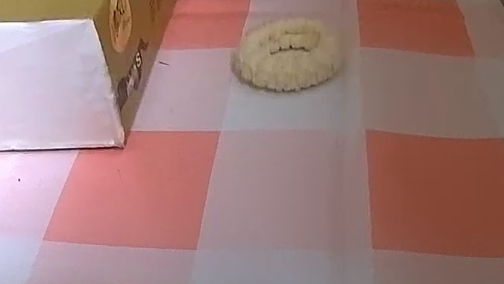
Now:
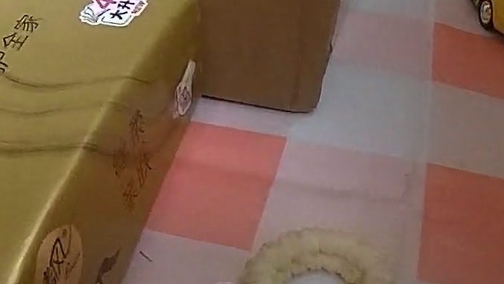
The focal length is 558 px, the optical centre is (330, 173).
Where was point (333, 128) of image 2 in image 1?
out of view
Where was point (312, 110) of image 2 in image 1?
out of view
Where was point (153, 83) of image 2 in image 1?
out of view
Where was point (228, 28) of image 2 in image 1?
out of view
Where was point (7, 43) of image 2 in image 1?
out of view
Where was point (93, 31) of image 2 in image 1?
out of view
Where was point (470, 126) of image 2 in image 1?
out of view
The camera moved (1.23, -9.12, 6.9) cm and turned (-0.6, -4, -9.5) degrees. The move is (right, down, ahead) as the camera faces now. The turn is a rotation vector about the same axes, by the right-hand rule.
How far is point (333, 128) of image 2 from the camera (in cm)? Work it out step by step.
Match in image 1: out of view, so can't triangulate
Depth by eye ≈ 22.8 cm
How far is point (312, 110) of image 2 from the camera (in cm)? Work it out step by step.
Match in image 1: out of view, so can't triangulate
Depth by eye ≈ 23.1 cm
